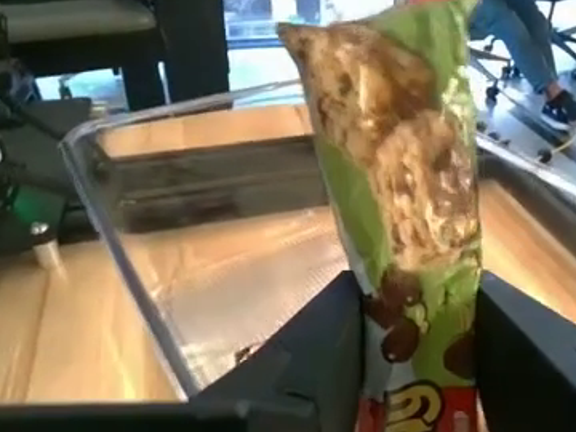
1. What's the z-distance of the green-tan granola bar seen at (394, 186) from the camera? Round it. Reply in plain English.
Looking through the camera, the green-tan granola bar seen at (394, 186) is about 0.09 m away.
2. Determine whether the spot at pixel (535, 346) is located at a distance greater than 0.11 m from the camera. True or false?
false
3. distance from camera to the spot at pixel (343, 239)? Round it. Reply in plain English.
Along the camera's viewing axis, the spot at pixel (343, 239) is 0.09 m out.
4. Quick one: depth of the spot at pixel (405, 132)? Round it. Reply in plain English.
Relative to the camera, the spot at pixel (405, 132) sits at a depth of 0.08 m.
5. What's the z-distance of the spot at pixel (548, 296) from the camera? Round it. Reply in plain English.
The depth at the spot at pixel (548, 296) is 0.27 m.
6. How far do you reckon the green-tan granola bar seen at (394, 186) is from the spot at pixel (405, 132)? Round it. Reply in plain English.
The direct distance between the green-tan granola bar seen at (394, 186) and the spot at pixel (405, 132) works out to 0.01 m.
